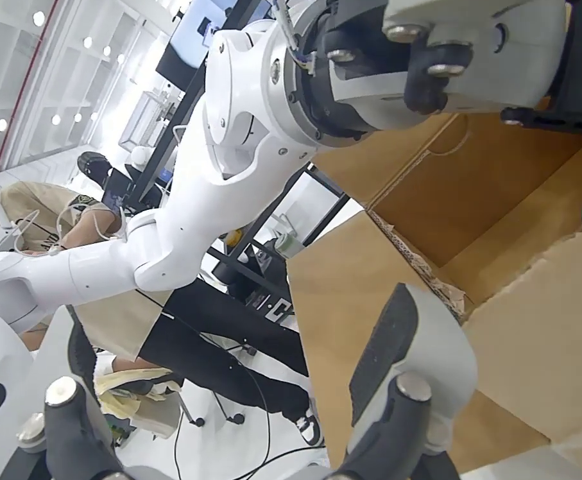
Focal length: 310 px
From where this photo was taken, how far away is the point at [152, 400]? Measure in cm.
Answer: 132.9 cm.
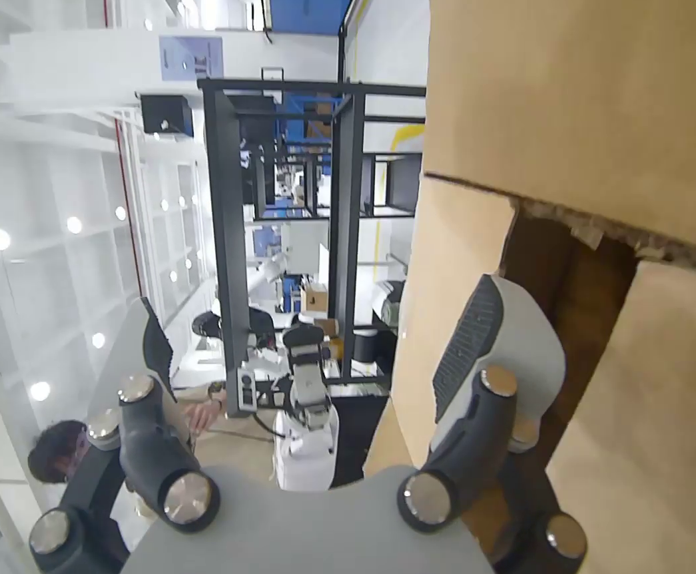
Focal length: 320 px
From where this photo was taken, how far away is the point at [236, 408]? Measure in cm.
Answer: 42.7 cm.
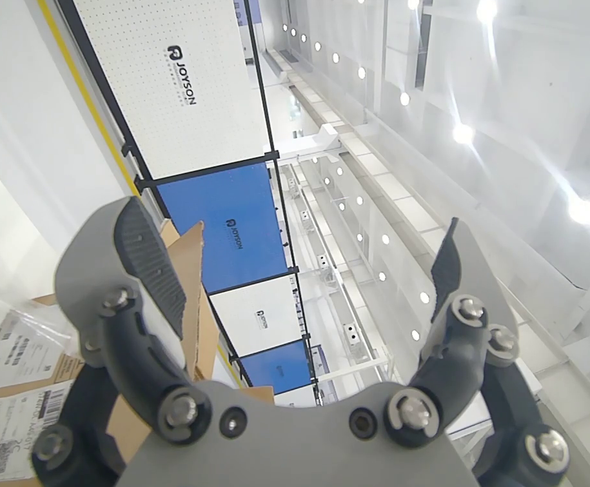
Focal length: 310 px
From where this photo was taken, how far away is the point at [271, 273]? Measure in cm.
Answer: 358.4 cm.
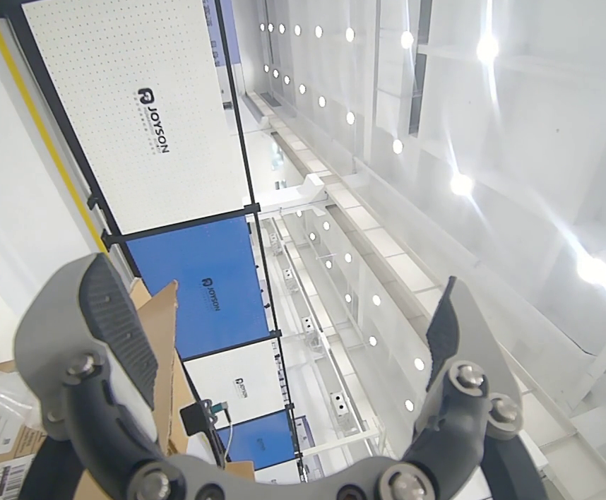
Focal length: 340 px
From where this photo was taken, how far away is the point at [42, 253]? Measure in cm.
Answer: 159.5 cm.
